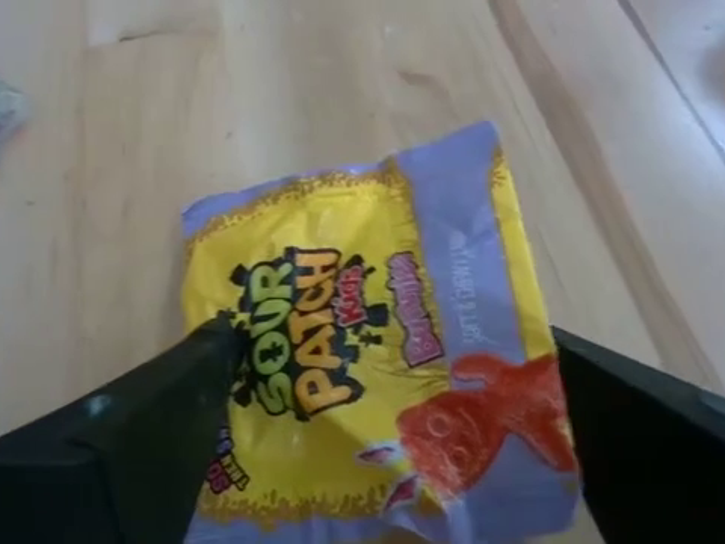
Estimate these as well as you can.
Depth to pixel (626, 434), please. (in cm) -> Around 7.9 centimeters.
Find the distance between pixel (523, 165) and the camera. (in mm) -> Around 122 millimeters.
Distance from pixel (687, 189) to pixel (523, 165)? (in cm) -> Around 4.1 centimeters.
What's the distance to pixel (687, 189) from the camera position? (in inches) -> Around 4.8 inches.
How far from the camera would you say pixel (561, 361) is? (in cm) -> Around 9.5 centimeters.
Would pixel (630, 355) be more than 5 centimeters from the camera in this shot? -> Yes.
